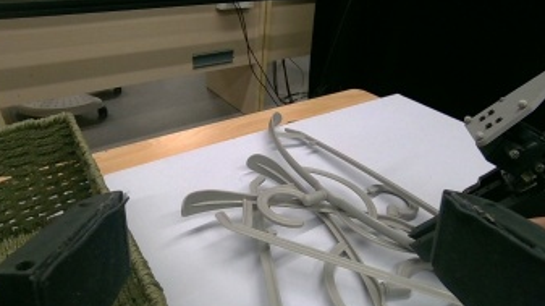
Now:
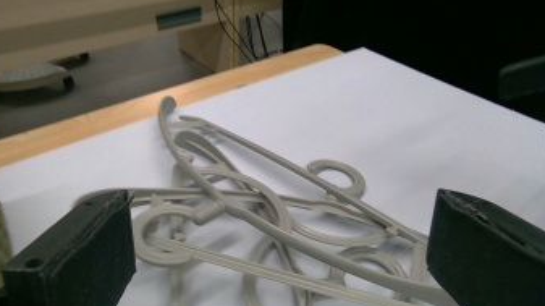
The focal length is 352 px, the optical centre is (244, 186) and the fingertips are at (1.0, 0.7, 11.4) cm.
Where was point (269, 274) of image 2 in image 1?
[349, 265]
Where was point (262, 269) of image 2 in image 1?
[344, 261]
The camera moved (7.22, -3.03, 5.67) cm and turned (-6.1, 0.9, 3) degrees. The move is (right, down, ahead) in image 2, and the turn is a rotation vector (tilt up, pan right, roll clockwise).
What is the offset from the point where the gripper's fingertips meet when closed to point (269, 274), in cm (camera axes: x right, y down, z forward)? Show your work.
Match in image 1: (349, 265)
Lens distortion: small
Corrected for the turn = (349, 265) rotated by (6.1, -0.9, -3) degrees = (344, 221)
Shift in x = 344 - 269 = 75 px
Pixels from centre = 344 - 244 = 100 px
Depth = (focal length * move right - pixels from centre * move ahead) / shift = (352 * 7.22 - 100 * 5.67) / 75 = (2541.44 - 567) / 75 = 1974.44 / 75 = 26.3 cm
Right of the camera = (x - centre x) * depth / focal length = (269 - 244) * 26.3 / 352 = 1.9 cm
Down from the camera = (y - centre y) * depth / focal length = (274 - 186) * 26.3 / 352 = 6.6 cm
Offset = (right, down, depth) - fingertips = (1.9, 6.6, 26.3) - (1.0, 0.7, 11.4) = (0.9, 5.9, 14.9) cm
Between the fingers? no
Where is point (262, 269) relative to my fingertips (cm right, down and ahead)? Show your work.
Match in image 1: (344, 261)
Lens distortion: small
Corrected for the turn = (344, 261) rotated by (6.1, -0.9, -3) degrees = (339, 217)
Shift in x = 339 - 262 = 77 px
Pixels from centre = 339 - 244 = 95 px
Depth = (focal length * move right - pixels from centre * move ahead) / shift = (352 * 7.22 - 95 * 5.67) / 77 = (2541.44 - 538.65) / 77 = 2002.79 / 77 = 26.0 cm
Right of the camera = (x - centre x) * depth / focal length = (262 - 244) * 26.0 / 352 = 1.3 cm
Down from the camera = (y - centre y) * depth / focal length = (269 - 186) * 26.0 / 352 = 6.1 cm
Offset = (right, down, depth) - fingertips = (1.3, 6.1, 26.0) - (1.0, 0.7, 11.4) = (0.3, 5.4, 14.6) cm
Between the fingers? no
